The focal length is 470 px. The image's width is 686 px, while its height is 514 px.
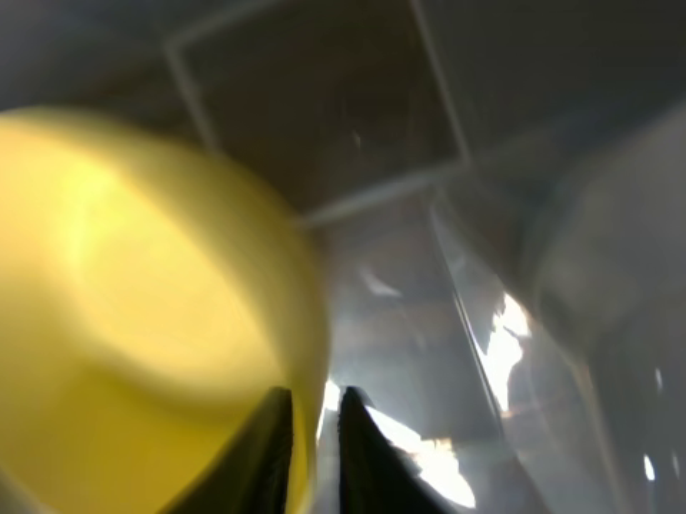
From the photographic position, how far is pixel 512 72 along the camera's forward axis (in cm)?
14.3

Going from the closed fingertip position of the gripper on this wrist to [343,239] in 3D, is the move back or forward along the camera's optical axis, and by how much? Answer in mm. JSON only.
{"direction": "forward", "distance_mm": 64}

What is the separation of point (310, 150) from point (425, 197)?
40mm

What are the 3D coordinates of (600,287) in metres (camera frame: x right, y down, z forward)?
(0.085, 0.010, 0.159)

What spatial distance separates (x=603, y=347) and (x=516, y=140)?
3.06 inches

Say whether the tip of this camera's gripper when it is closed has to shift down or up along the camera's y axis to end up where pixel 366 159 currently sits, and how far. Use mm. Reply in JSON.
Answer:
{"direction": "up", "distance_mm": 66}

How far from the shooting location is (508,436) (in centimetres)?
17.5

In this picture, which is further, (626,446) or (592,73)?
(626,446)

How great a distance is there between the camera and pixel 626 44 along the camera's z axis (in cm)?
14.0

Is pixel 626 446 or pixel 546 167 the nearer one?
pixel 546 167

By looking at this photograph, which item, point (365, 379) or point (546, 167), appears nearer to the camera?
point (546, 167)

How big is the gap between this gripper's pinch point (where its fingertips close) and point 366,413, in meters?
0.020

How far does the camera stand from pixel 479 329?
0.165m

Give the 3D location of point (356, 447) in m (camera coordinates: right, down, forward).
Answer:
(0.002, 0.028, 0.068)

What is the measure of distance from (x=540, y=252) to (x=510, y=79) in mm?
56

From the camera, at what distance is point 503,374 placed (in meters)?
0.169

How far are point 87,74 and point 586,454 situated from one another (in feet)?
0.727

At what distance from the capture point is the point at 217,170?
15.4 centimetres

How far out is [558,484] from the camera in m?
0.180

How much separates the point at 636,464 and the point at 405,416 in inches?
3.36

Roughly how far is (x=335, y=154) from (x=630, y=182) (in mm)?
93

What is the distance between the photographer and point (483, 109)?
0.480 ft

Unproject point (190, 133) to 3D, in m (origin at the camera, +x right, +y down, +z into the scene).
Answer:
(-0.051, -0.041, 0.152)

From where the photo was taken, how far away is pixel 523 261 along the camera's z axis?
158 millimetres

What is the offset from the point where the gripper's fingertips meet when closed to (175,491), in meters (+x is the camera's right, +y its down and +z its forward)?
(-0.044, 0.037, 0.042)
